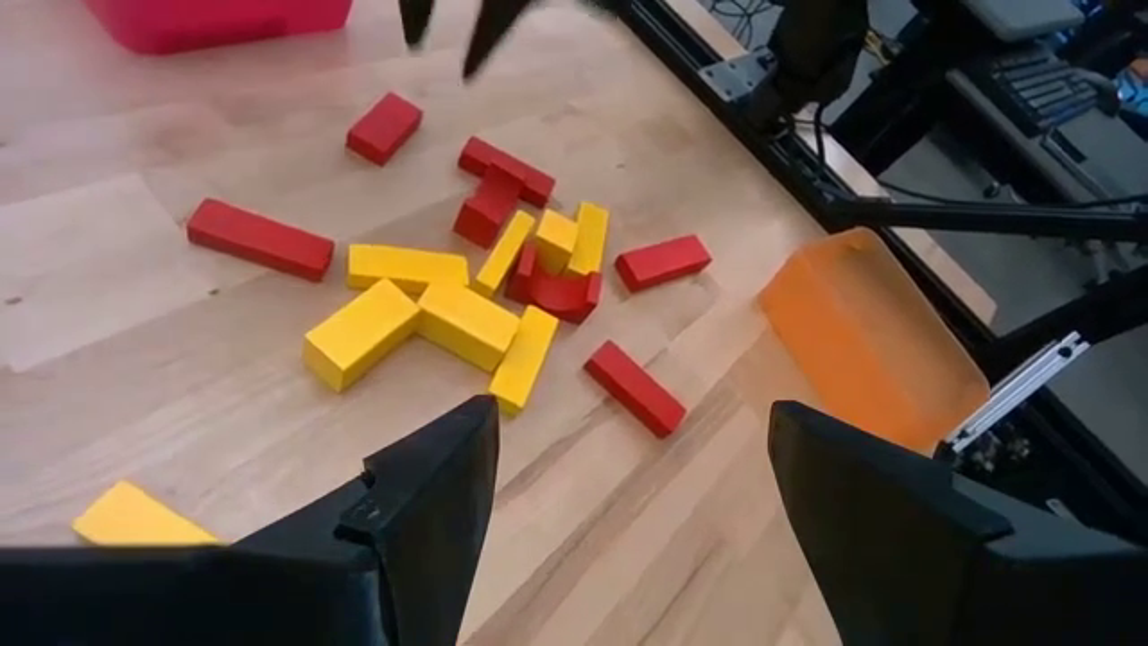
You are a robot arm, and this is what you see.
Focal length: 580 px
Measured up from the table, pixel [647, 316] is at 0.0 inches.
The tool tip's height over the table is 9.4 inches.
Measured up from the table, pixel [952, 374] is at 2.1 inches.
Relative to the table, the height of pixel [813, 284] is 2.2 inches.
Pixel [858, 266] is 2.1 inches above the table.
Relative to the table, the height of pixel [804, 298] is 1.6 inches.
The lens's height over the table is 12.9 inches.
